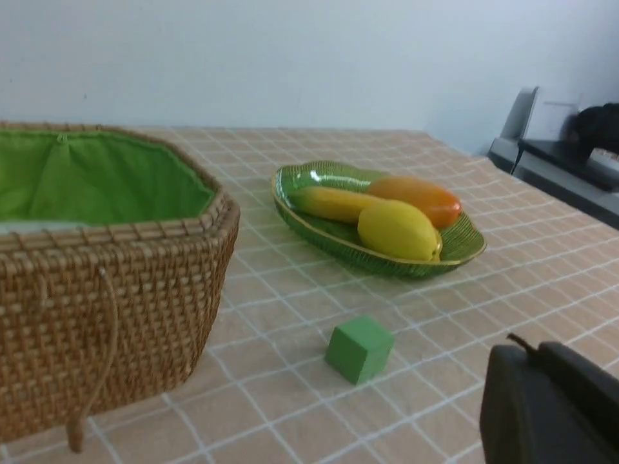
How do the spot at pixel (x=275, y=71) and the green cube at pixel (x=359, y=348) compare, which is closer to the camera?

green cube at pixel (x=359, y=348)

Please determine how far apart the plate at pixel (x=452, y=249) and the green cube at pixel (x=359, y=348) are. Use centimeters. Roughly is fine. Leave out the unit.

26

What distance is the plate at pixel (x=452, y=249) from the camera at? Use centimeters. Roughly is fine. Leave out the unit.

66

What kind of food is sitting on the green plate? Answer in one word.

Fruit

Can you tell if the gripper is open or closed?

No, only a dark part shows at the lower right edge, so I can't tell whether the gripper is open or closed.

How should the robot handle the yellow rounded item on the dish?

Grip gently to avoid bruising it.

